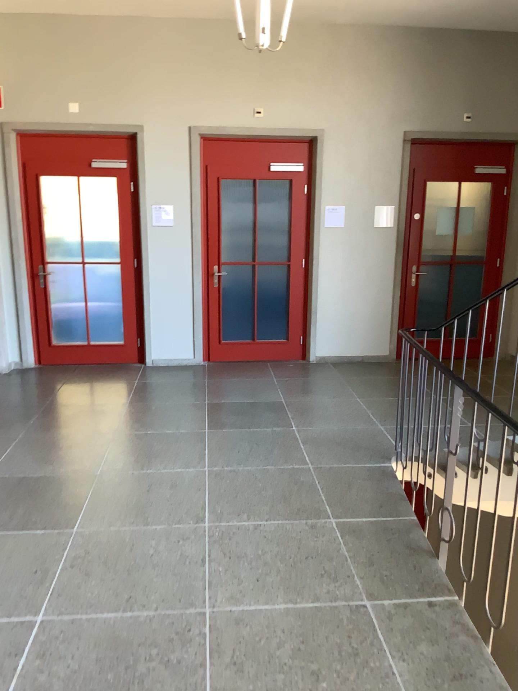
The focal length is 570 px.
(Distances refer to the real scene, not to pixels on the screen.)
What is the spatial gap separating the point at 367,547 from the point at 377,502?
47 centimetres

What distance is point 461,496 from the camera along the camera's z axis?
2.46 metres

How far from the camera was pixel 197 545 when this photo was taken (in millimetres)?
2855

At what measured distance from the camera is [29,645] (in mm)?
2188

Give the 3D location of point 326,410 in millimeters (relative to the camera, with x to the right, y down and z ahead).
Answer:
(582, 614, 4836)

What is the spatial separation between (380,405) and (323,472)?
1.47 metres

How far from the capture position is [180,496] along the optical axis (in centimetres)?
335

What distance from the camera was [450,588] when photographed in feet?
8.38

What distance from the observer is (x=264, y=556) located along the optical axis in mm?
2773

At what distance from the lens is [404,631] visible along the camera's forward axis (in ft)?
7.52

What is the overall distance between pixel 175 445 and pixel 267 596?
176 cm

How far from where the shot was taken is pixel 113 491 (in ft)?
11.1

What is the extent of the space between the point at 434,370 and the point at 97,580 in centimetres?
199

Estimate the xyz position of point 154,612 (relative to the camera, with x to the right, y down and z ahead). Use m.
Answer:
(-0.43, 1.14, 2.37)

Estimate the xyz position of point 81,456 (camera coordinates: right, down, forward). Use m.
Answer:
(-1.21, 0.81, 3.88)

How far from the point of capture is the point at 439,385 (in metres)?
3.02

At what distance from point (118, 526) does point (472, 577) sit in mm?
1754
